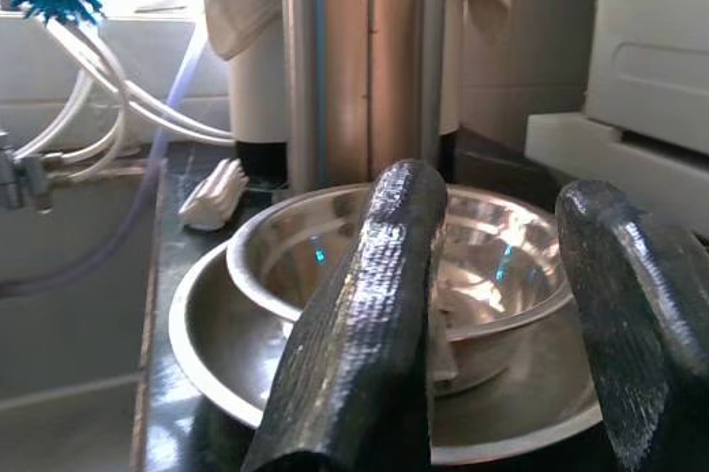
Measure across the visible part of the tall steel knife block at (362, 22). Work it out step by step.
Physical span ≈ 10.6 cm
Endpoints: (284, 22), (442, 22)
Span in pixels = 442 − 284 = 158 px
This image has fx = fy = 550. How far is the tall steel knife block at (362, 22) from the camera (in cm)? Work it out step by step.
Distance from the camera = focal length × physical span ÷ span in pixels = 550 × 10.6 ÷ 158 = 36.9 cm
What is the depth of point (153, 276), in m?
0.308
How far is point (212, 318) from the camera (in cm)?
22.1
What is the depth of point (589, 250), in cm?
8.2
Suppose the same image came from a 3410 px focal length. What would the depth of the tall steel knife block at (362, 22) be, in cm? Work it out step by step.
Distance from the camera = focal length × physical span ÷ span in pixels = 3410 × 10.6 ÷ 158 = 228.8 cm
